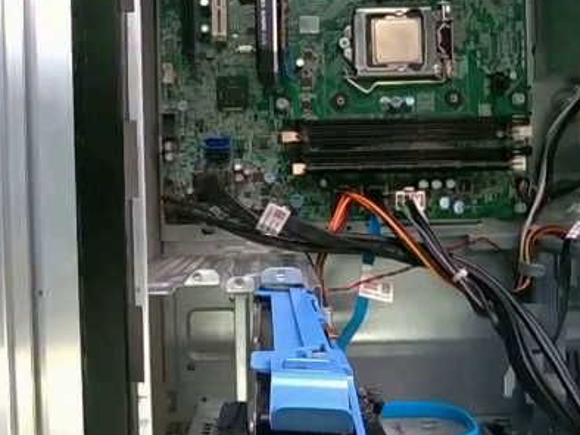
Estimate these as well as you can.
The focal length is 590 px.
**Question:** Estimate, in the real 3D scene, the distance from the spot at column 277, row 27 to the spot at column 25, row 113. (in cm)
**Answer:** 19.9 centimetres or so.

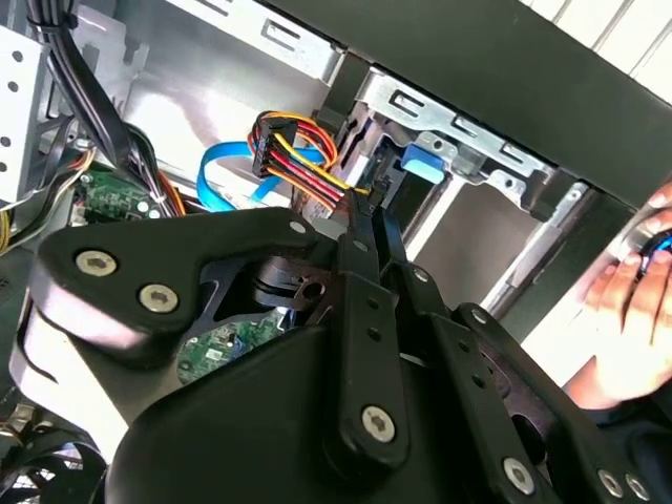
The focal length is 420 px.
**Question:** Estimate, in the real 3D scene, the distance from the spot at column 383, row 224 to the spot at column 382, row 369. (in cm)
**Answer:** 7.9 centimetres or so.

